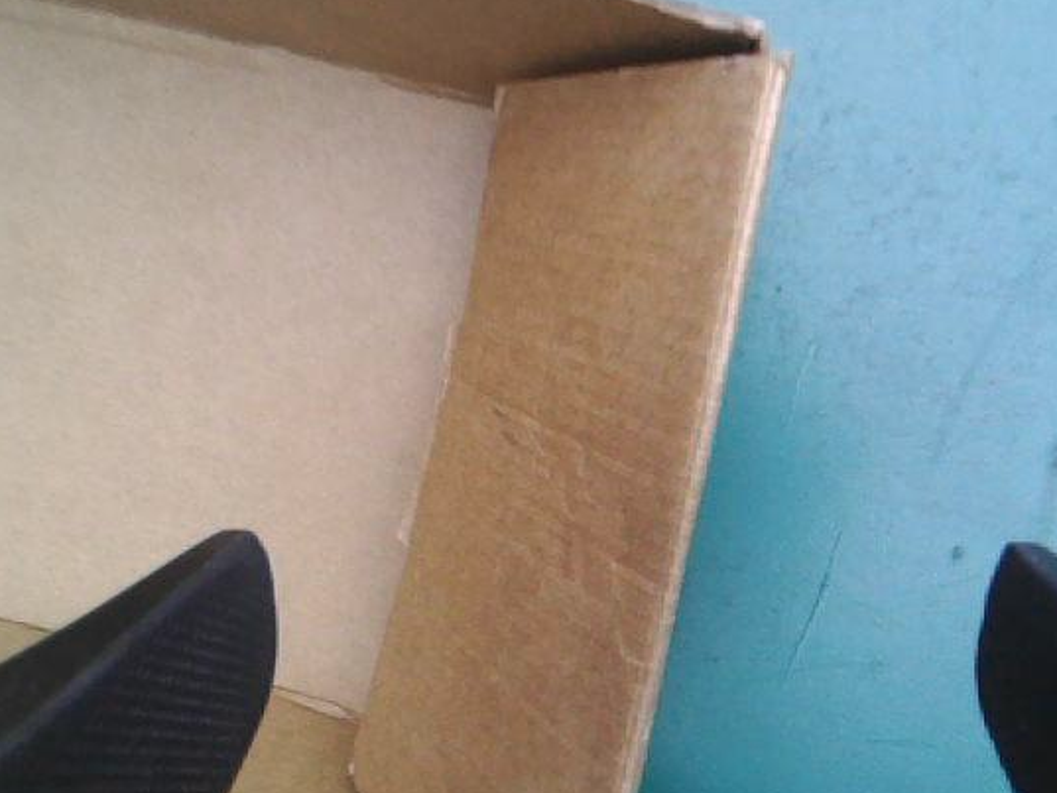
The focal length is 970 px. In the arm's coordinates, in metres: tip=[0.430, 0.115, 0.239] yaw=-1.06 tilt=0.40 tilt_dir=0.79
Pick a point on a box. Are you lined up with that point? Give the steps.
Box: pixel (374, 219)
Spot straight below the gripper: (656, 542)
Error right in the image ≈ -0.091 m
Error up in the image ≈ 0.071 m
Image right, in the arm's axes = (cos(yaw), sin(yaw)) = (cos(-1.06), sin(-1.06)) = (0.489, -0.872)
Image up, in the arm's axes = (-sin(yaw), cos(yaw)) = (0.872, 0.489)
Move = error right · image right + error up · image up = -0.091 · (0.489, -0.872) + 0.071 · (0.872, 0.489) = (0.017, 0.114) m
Target = tip + move = (0.430, 0.115) + (0.017, 0.114) = (0.447, 0.229) m
Length of the move = √(0.017² + 0.114²) = 0.115 m
Lined up (within 0.02 m)? 0.115 ≥ 0.02, so no
